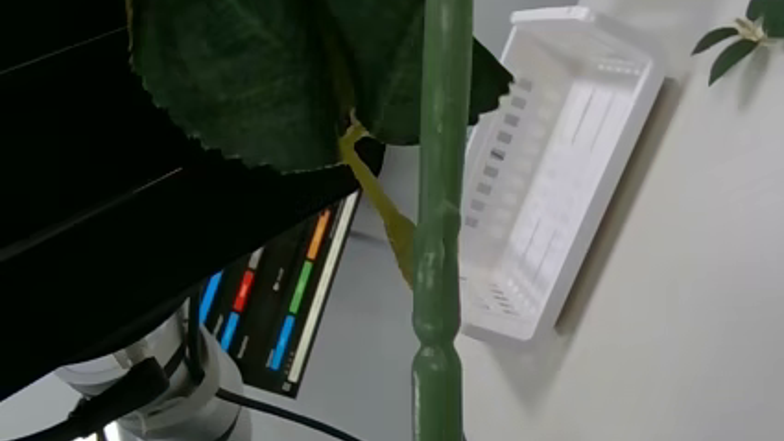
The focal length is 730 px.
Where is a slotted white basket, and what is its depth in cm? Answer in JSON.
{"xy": [554, 196], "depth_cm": 92.2}
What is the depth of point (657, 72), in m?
0.727
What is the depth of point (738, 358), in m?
0.540
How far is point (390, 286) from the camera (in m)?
2.629
